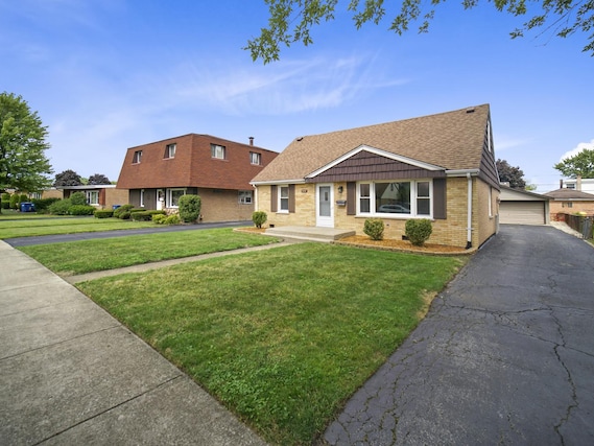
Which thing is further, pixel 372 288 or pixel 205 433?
pixel 372 288

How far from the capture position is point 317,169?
46.1ft

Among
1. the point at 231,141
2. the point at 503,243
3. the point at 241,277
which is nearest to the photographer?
the point at 241,277

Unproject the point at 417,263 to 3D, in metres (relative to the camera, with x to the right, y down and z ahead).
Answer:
(3.34, 1.14, 7.86)

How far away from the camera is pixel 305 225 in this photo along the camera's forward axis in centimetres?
1499

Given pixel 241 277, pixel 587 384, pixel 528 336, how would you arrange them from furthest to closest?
pixel 241 277
pixel 528 336
pixel 587 384

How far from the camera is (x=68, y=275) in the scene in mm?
6370

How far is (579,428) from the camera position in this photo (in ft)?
7.49

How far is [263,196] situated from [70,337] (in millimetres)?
14099

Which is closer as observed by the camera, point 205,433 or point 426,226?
point 205,433

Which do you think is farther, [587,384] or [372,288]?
[372,288]

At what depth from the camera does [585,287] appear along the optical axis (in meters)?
6.18

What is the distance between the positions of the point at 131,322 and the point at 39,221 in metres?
23.1

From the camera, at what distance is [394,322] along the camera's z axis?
13.6ft

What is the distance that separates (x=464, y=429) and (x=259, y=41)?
603 cm

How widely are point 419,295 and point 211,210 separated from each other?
20529 millimetres

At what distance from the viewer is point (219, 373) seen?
110 inches

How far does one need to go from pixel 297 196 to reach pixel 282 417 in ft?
44.3

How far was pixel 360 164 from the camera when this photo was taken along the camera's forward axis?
12489 millimetres

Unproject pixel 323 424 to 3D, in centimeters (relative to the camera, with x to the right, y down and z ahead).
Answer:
(21, 160, 223)

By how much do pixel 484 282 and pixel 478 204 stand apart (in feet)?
16.7

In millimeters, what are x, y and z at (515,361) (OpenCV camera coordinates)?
(2511, 1600, 3271)

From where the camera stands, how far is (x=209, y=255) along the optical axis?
8952mm
